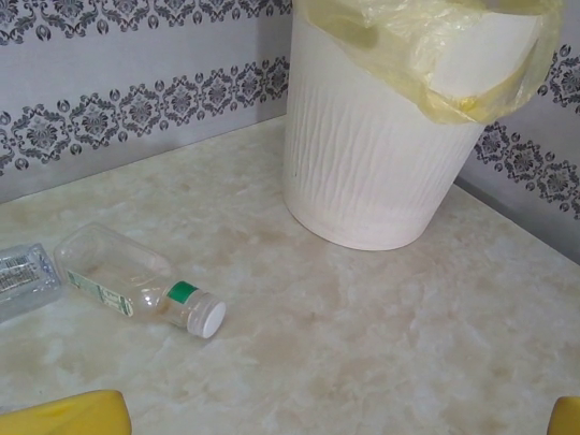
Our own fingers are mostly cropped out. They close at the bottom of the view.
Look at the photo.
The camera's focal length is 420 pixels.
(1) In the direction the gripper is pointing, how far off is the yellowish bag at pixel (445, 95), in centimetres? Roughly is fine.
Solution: approx. 34 centimetres
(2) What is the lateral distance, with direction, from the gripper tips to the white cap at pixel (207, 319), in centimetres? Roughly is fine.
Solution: left: 12 centimetres
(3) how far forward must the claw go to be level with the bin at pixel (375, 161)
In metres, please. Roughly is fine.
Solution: approx. 0.37 metres
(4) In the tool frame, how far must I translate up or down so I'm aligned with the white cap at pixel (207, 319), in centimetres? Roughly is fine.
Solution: down: 15 centimetres
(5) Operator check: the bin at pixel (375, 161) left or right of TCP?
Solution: right
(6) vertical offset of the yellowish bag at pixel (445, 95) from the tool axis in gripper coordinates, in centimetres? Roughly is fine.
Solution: up: 4 centimetres
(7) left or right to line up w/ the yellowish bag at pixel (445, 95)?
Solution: right
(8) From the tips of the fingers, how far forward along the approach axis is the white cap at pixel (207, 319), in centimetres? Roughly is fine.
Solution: approx. 26 centimetres
